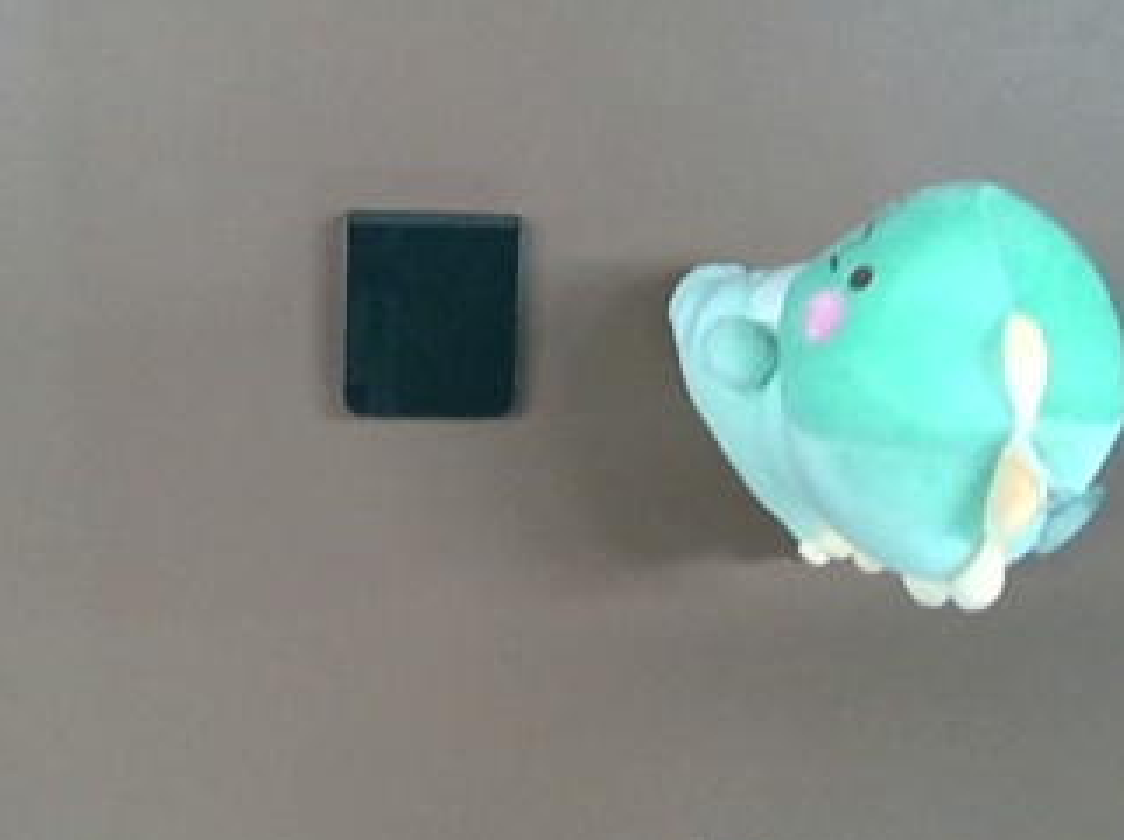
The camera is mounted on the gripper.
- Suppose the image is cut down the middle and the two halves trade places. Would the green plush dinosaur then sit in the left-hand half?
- Yes.
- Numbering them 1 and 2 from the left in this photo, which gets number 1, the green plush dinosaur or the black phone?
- The black phone.
